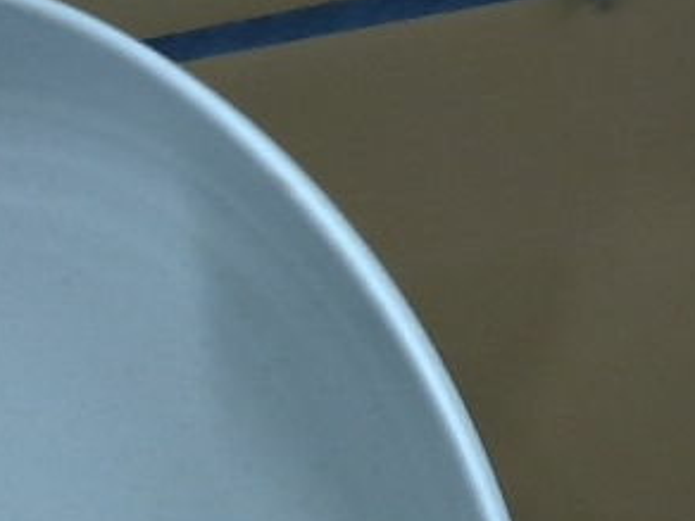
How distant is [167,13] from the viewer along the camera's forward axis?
36.7cm

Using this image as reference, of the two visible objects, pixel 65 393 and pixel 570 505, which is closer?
pixel 65 393

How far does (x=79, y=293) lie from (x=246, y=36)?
180 mm

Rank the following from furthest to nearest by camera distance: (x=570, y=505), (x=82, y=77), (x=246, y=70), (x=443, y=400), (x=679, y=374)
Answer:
(x=246, y=70) > (x=570, y=505) > (x=679, y=374) > (x=82, y=77) > (x=443, y=400)

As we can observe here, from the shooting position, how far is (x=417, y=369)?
15.5 centimetres

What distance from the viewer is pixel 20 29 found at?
0.577 ft

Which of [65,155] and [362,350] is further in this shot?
[65,155]

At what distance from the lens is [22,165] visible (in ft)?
0.62

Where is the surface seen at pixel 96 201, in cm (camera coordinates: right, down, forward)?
(-4.1, -1.0, 18.5)

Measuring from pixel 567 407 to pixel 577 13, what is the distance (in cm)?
11.3

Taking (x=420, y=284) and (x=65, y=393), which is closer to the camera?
(x=65, y=393)

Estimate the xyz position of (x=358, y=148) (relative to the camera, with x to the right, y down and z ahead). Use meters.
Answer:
(0.003, -0.034, 0.338)

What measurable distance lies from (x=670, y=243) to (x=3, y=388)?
0.580ft

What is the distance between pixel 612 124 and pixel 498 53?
0.04 meters

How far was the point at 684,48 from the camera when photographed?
285 millimetres

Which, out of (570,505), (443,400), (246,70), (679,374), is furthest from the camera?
(246,70)

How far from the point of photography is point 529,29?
1.004ft

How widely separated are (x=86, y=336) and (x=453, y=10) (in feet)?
0.55

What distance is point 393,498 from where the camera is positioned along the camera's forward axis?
0.16 meters

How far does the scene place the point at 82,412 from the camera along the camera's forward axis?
19.5cm

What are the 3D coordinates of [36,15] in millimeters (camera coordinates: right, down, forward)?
(-48, -38, 173)

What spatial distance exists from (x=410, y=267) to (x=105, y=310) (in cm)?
15.7

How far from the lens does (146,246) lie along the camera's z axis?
0.18 meters
